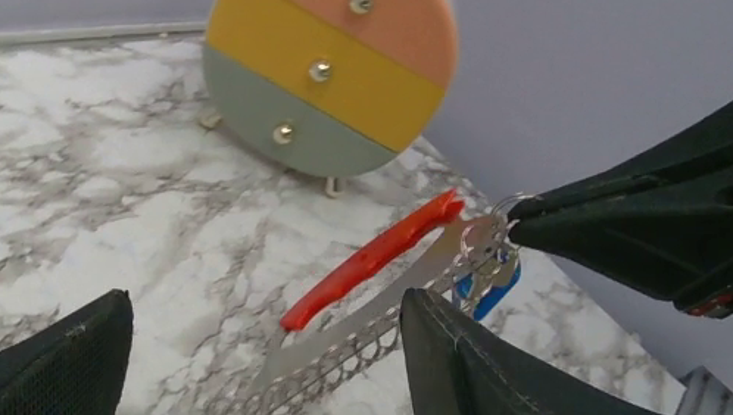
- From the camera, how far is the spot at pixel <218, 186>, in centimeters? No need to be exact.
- 62 centimeters
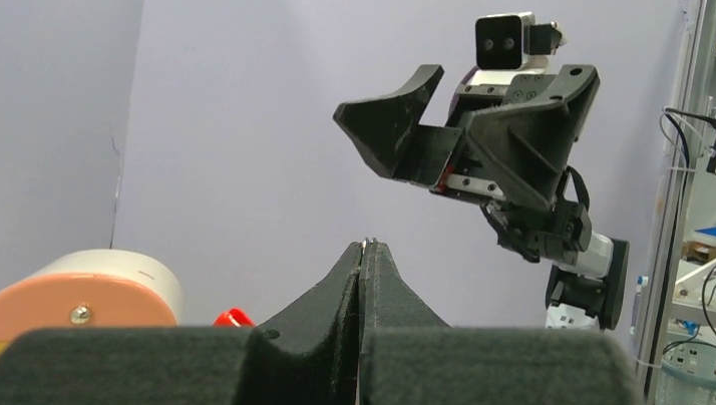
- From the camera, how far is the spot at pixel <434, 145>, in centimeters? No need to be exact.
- 32 centimeters
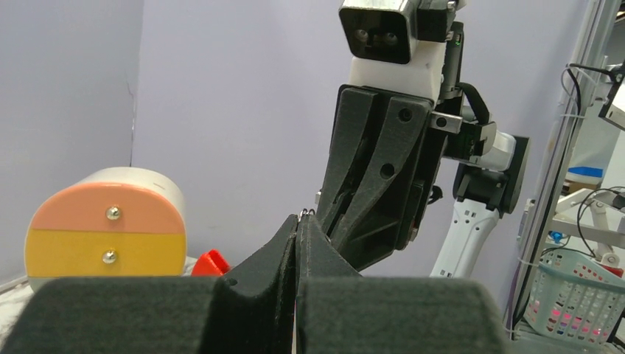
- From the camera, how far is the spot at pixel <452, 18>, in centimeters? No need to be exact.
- 18 centimeters
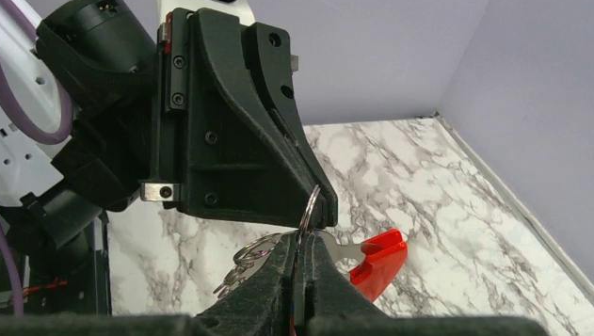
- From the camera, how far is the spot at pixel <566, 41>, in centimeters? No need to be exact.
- 68 centimeters
